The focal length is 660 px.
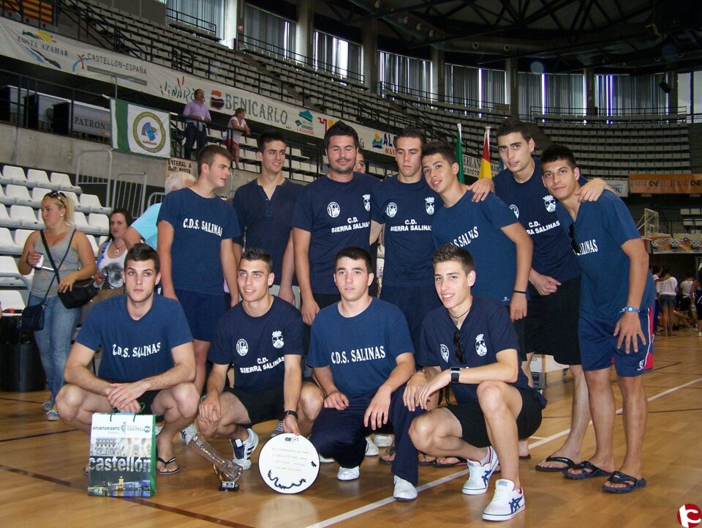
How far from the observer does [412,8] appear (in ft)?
67.4

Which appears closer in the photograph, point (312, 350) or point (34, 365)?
point (312, 350)

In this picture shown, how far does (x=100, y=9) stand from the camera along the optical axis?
15.1 m

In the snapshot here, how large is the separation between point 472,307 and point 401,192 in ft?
3.51

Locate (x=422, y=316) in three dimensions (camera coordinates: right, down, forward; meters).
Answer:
(0.42, 0.31, 3.88)

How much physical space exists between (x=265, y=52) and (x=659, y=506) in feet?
66.5

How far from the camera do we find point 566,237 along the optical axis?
12.9 ft

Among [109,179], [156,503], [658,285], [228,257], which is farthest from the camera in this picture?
[658,285]

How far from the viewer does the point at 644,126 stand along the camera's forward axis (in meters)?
28.1

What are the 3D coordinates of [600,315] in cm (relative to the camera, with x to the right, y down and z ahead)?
(131, 27, 344)

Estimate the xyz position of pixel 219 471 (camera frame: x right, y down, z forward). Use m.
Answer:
(-0.64, 1.02, 3.21)

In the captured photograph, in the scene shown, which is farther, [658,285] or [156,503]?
[658,285]

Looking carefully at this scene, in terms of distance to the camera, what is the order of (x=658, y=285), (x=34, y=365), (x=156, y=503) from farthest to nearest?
1. (x=658, y=285)
2. (x=34, y=365)
3. (x=156, y=503)

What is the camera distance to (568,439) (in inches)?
145

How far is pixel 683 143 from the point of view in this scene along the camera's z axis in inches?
1072

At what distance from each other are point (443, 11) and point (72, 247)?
22.2 m

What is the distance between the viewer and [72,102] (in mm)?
10273

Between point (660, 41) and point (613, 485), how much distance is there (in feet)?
79.2

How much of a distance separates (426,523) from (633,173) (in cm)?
2552

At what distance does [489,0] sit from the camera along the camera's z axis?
23.8 meters

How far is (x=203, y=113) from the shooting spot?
12.5 metres

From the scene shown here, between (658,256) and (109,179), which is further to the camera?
(658,256)

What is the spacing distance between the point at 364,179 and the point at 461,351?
1.49 m
